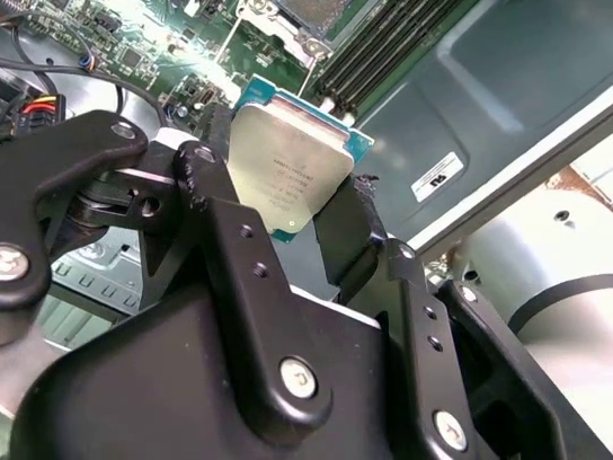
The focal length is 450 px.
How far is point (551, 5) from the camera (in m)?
0.241
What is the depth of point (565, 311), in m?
0.328
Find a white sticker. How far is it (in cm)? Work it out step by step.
Pixel: (450, 166)
Endpoints: (415, 195), (458, 159)
Apparent size = √((458 - 415)² + (195 - 159)²) = 56 px
Physical size ≈ 2.9 cm
Distance from the camera = focal length · physical size / apparent size = 450 · 2.9 / 56 = 23.3 cm
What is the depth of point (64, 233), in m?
0.098
